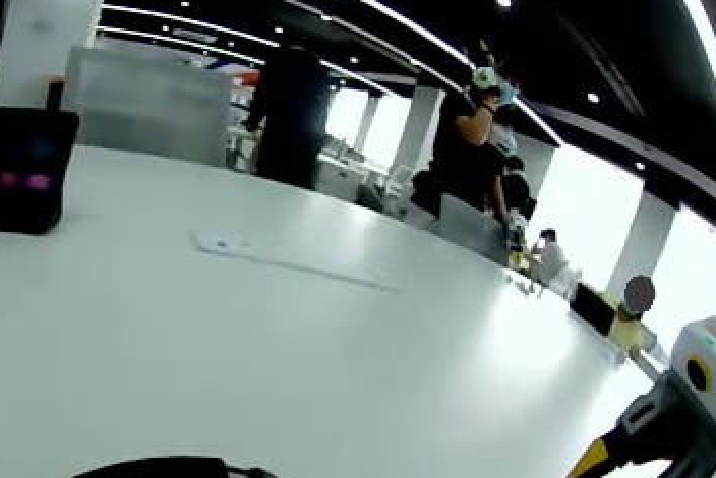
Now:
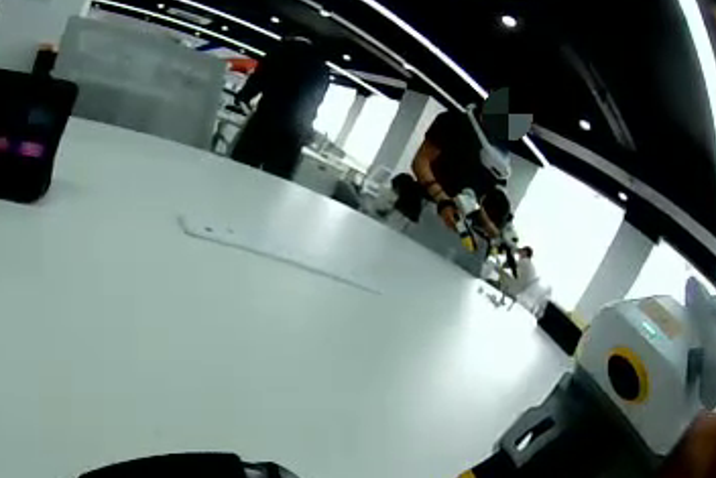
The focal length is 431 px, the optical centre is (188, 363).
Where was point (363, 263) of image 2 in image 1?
[384, 263]
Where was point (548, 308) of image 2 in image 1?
[579, 290]
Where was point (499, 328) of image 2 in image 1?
[531, 316]
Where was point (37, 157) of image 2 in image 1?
[45, 189]
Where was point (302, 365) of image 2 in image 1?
[319, 370]
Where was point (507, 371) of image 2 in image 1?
[544, 360]
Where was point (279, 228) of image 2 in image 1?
[296, 237]
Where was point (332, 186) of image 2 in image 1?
[354, 191]
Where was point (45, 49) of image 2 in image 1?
[57, 82]
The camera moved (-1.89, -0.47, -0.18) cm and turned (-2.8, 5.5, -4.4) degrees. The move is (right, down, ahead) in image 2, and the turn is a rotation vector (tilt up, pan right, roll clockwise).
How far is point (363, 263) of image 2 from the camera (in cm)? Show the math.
Same point in image 1: (384, 263)
Lens distortion: too large to triangulate
Depth ~ 65.7 cm
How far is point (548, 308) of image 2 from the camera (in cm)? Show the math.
Same point in image 1: (579, 290)
Lens distortion: too large to triangulate
Depth ~ 145.1 cm
